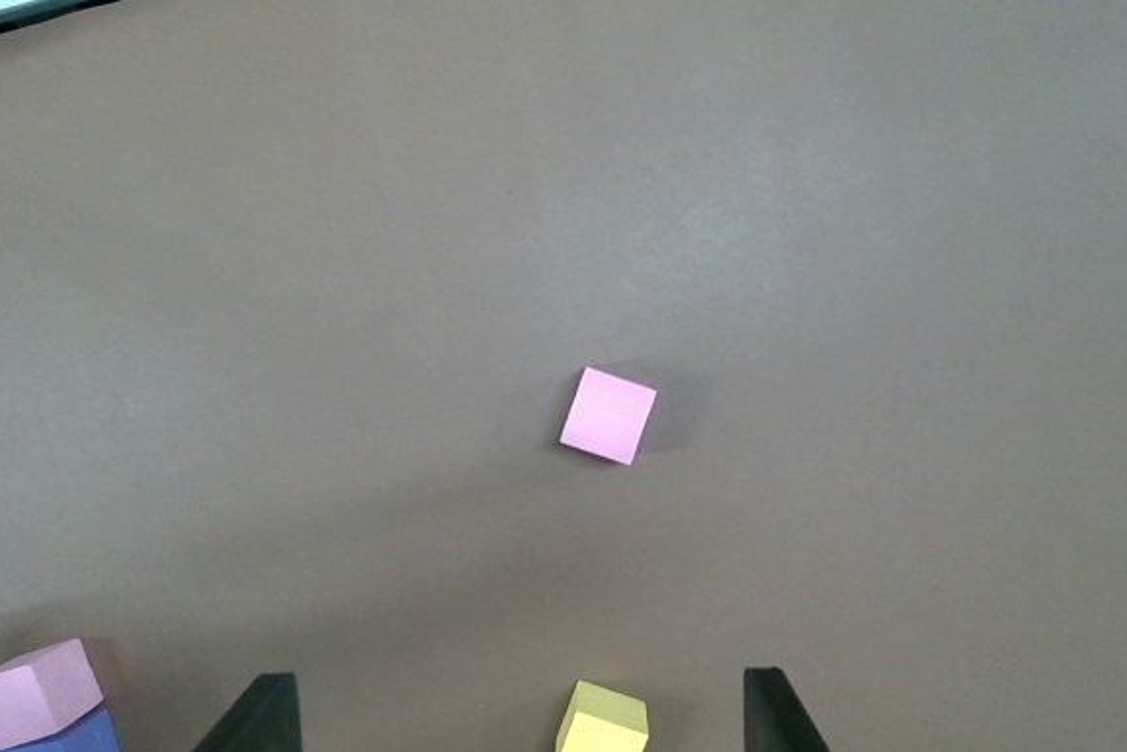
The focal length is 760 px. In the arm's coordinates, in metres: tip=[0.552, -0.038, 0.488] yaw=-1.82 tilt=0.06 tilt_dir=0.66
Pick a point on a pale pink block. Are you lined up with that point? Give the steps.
Pale pink block: pixel (610, 413)
Going straight down, the gripper lands at: (581, 440)
Offset right in the image ≈ 0.022 m
Offset up in the image ≈ 0.021 m
Image right, in the arm's axes = (cos(yaw), sin(yaw)) = (cos(-1.82), sin(-1.82)) = (-0.247, -0.969)
Image up, in the arm's axes = (-sin(yaw), cos(yaw)) = (0.969, -0.247)
Move = offset right × image right + offset up × image up = 0.022 × (-0.247, -0.969) + 0.021 × (0.969, -0.247) = (0.015, -0.027) m
Goal = tip + move = (0.552, -0.038) + (0.015, -0.027) = (0.567, -0.065) m
Length of the move = √(0.015² + (-0.027)²) = 0.031 m
Lined up (within 0.02 m)? 0.031 ≥ 0.02, so no
